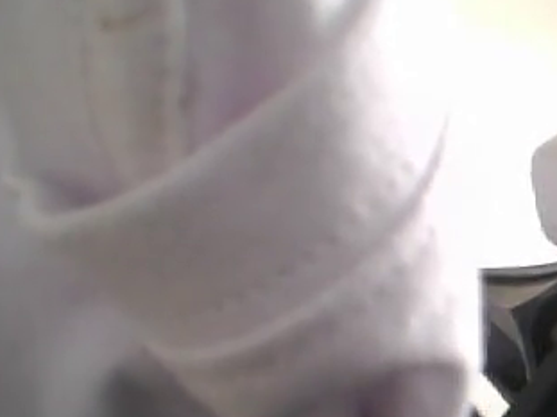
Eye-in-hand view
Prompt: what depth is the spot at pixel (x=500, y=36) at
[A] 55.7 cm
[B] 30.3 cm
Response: A

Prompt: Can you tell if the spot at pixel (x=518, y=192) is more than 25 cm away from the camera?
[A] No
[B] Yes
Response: B

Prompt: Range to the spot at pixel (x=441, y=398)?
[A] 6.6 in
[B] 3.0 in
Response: B

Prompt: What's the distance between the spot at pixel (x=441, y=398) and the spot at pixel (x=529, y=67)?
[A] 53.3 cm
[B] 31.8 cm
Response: A

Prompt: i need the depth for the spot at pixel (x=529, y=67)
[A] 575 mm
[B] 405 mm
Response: A

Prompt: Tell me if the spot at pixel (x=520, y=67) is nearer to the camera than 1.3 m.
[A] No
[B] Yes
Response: B

